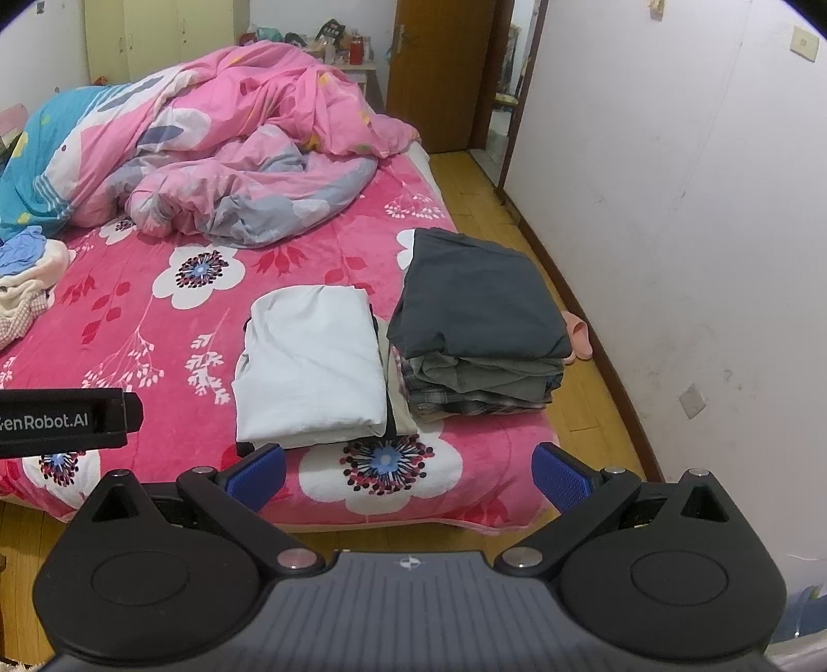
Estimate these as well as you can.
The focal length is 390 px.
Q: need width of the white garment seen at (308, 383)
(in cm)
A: 21.8 centimetres
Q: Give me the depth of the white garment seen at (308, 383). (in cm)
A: 50.4 centimetres
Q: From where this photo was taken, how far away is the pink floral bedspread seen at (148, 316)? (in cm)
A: 68.8 centimetres
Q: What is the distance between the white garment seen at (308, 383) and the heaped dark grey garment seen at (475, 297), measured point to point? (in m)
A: 0.257 metres
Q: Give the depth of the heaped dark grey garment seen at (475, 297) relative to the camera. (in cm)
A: 52.9 centimetres
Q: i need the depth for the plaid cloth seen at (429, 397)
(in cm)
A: 55.6 centimetres
